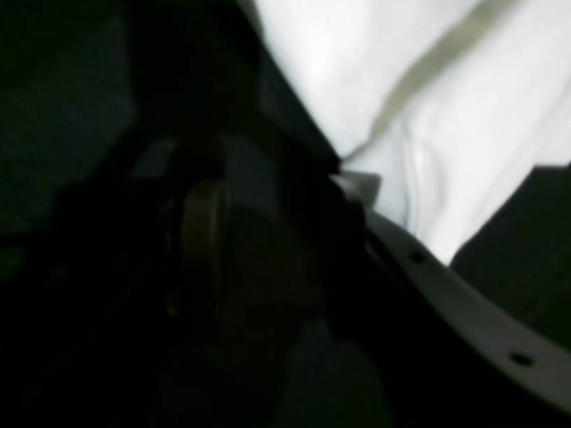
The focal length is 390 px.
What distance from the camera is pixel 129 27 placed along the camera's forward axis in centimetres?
10.1

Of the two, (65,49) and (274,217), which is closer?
(65,49)

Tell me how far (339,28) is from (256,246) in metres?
0.08

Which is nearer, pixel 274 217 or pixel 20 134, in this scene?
pixel 20 134

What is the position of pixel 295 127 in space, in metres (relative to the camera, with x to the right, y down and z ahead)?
(0.003, -0.029, 0.129)

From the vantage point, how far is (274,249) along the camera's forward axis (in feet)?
0.47

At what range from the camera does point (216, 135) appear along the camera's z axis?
12.0 cm

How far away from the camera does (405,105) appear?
0.427 ft

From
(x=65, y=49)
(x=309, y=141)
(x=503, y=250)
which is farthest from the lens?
(x=503, y=250)

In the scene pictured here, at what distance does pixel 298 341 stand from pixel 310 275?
0.101 feet

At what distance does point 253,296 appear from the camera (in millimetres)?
145

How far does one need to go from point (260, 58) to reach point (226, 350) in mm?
106

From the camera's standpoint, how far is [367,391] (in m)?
0.19

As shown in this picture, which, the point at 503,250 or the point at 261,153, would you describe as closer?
the point at 261,153

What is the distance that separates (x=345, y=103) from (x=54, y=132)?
8.7 cm

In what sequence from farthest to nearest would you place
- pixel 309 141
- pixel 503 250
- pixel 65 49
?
pixel 503 250 → pixel 309 141 → pixel 65 49

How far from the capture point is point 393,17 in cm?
12.4

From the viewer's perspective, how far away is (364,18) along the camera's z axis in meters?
0.12

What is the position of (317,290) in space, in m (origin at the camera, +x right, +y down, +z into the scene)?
(0.012, 0.031, 0.156)

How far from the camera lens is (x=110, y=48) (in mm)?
101

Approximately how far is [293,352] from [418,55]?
0.401 ft

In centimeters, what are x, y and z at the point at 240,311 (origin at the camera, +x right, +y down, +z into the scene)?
(-1.7, 3.7, 14.5)
